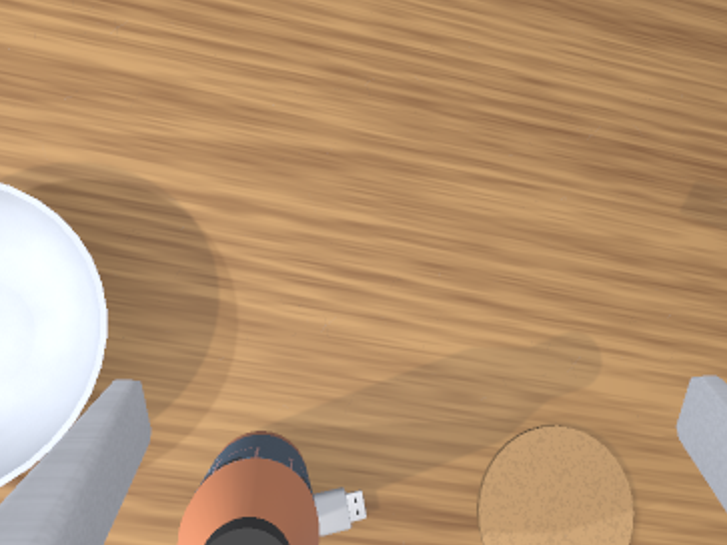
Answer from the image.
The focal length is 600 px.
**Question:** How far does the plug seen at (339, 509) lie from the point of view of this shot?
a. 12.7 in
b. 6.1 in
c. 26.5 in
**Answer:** a

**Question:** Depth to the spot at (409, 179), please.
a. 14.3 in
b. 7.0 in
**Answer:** a

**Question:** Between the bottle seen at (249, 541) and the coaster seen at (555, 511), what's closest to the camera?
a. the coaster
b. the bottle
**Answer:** b

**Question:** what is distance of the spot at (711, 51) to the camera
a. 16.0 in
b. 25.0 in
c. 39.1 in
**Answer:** a

